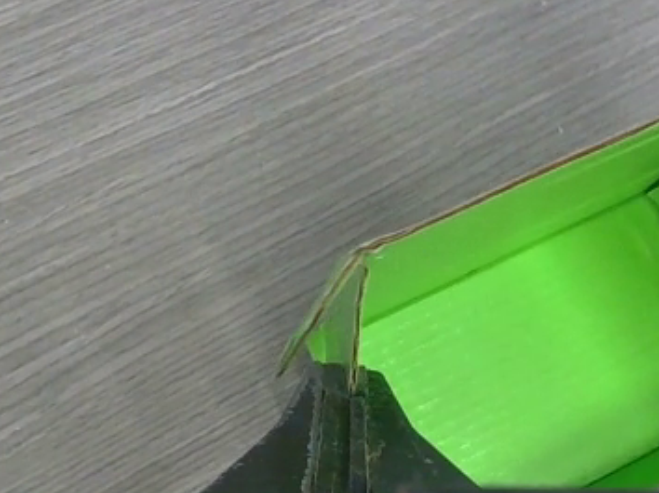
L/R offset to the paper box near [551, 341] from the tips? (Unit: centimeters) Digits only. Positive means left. -6.2
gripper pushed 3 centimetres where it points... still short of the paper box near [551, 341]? Yes
